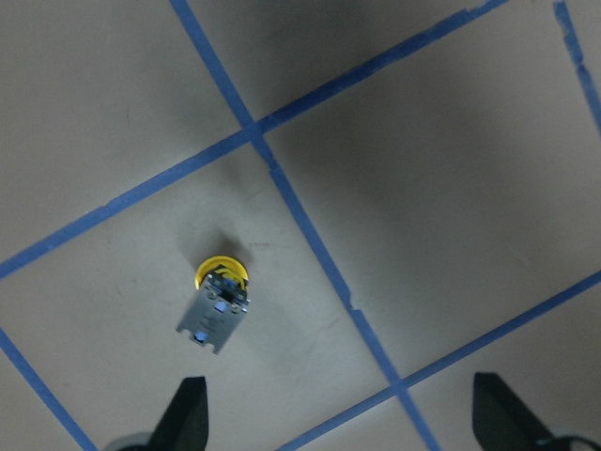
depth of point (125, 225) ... 31.8 cm
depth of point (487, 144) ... 33.0 cm
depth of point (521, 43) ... 31.7 cm
